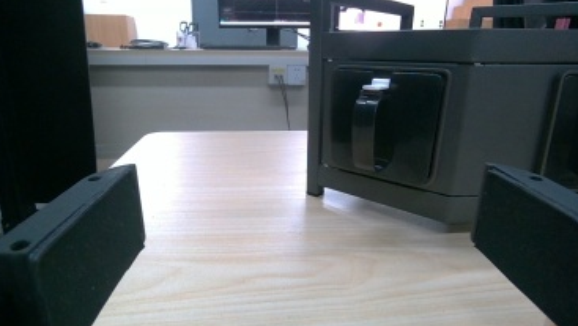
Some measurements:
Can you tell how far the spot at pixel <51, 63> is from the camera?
114 cm
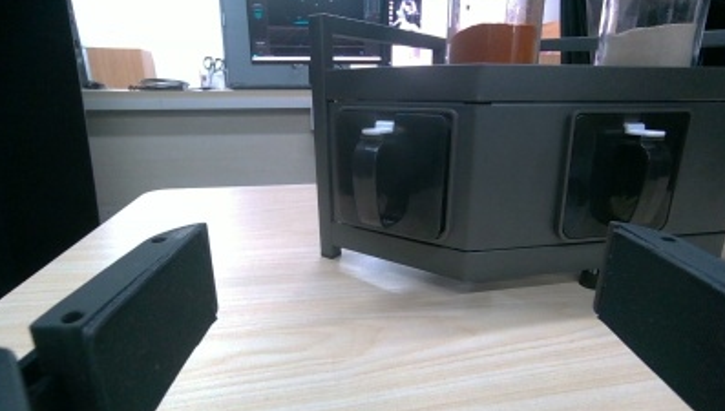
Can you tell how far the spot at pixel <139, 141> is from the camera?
151 cm
